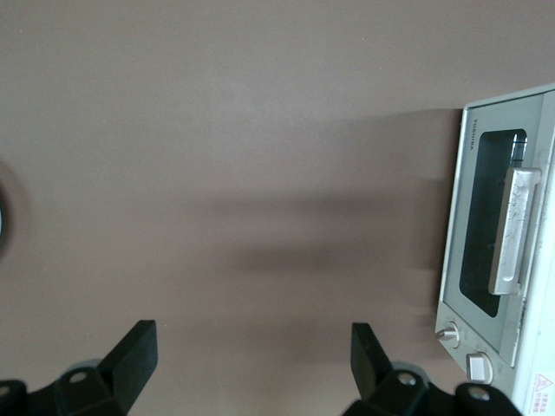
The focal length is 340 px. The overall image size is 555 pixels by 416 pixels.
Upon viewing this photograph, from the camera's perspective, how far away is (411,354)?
572 millimetres

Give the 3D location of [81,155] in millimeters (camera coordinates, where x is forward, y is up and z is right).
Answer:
(504, 81, -305)

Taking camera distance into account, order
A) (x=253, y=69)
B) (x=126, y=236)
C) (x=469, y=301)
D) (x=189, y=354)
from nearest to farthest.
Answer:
1. (x=469, y=301)
2. (x=253, y=69)
3. (x=126, y=236)
4. (x=189, y=354)

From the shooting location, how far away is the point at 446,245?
53.7 cm

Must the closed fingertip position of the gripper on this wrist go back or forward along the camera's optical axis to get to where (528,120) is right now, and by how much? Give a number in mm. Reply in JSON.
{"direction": "forward", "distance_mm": 193}

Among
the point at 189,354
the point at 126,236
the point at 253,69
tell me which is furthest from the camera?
the point at 189,354

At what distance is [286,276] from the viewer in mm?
543

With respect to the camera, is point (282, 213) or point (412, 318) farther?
point (412, 318)

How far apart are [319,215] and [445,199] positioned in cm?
20.0

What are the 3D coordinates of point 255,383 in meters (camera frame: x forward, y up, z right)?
(0.577, -0.304, -0.045)

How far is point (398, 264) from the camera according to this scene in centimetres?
54.2

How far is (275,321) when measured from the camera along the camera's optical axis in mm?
557

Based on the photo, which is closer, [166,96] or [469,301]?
[469,301]

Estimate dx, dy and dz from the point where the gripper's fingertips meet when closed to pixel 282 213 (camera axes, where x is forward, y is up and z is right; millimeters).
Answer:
(370, 45, 11)

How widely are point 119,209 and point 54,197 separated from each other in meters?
0.10

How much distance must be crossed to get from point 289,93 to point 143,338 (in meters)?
0.43

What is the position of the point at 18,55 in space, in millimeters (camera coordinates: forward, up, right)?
(479, 221, -379)

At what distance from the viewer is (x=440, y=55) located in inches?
19.18

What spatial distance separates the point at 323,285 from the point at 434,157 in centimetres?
26.8

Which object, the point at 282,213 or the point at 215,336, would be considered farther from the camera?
the point at 215,336

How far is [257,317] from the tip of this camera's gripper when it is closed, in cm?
42.1

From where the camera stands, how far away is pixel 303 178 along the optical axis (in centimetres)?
51.6

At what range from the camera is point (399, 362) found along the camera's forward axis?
57.4cm

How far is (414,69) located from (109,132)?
0.46 m

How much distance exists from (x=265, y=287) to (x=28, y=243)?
38.5 cm

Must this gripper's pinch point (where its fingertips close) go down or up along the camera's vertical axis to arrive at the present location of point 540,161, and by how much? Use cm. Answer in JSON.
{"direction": "up", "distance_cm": 10.0}

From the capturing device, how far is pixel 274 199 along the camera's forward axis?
1.709 feet
